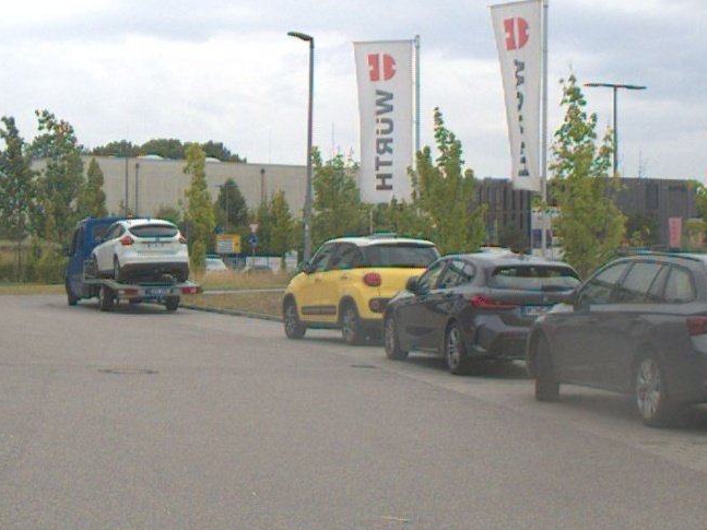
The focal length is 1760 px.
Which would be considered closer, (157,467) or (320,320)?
(157,467)

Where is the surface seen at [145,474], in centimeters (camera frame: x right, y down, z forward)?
(-136, 131, 1152)

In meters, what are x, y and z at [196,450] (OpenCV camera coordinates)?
(-1.15, 1.30, 12.90)

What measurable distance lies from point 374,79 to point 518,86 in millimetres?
6679

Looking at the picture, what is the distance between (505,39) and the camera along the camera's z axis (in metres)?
39.2

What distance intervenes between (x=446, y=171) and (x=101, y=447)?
28.6m

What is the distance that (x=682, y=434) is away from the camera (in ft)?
49.3

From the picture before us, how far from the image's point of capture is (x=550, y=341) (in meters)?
18.4

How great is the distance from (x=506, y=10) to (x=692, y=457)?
26282 millimetres

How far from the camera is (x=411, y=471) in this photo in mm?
12065

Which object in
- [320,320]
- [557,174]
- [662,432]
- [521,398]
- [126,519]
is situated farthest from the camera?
[557,174]

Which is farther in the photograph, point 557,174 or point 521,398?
point 557,174

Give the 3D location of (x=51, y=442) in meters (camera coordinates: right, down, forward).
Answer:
(-2.29, 1.29, 13.31)

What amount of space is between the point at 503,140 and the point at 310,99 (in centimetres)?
436

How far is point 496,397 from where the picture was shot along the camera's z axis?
60.8ft

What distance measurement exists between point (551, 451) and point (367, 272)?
14.6m

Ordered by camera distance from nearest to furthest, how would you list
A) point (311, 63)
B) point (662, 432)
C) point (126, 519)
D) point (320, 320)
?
1. point (126, 519)
2. point (662, 432)
3. point (320, 320)
4. point (311, 63)

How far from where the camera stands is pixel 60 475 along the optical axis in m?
11.4

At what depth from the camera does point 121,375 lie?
19.8m

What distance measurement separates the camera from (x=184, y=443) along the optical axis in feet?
43.9

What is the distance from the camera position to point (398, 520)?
9923 millimetres

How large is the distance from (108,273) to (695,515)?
1429 inches

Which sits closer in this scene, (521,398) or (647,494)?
(647,494)
